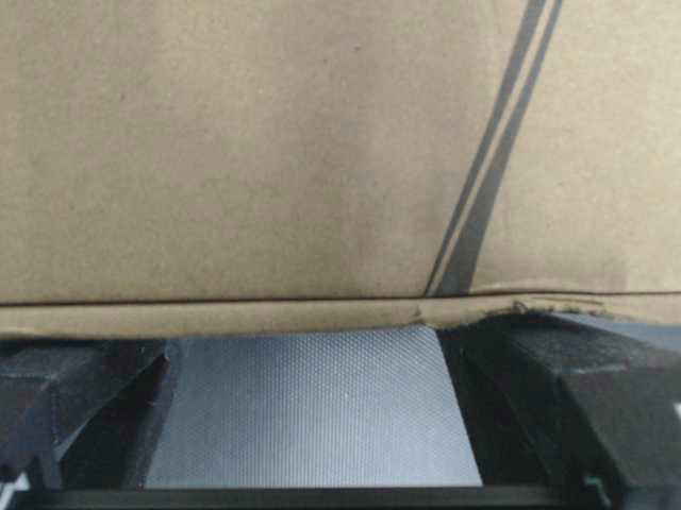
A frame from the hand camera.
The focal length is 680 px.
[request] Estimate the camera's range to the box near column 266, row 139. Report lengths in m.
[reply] 0.109 metres
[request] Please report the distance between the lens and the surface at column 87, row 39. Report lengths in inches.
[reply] 4.2 inches
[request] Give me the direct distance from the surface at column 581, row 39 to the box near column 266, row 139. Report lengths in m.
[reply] 0.056 metres
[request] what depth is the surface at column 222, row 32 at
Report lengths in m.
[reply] 0.108 metres
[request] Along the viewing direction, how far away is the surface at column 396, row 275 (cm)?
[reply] 11.2 centimetres
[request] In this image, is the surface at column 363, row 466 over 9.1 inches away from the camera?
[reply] no
